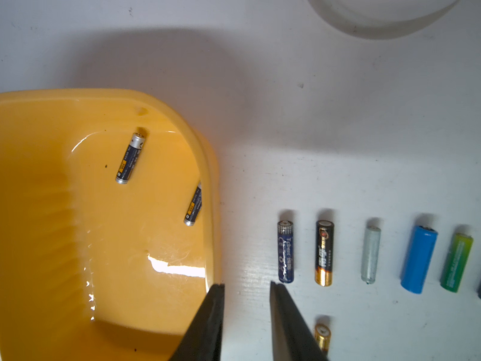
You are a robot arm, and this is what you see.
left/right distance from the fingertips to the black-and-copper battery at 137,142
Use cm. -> 9.0 centimetres to the left
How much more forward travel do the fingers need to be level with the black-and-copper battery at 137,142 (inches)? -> 3.9 inches
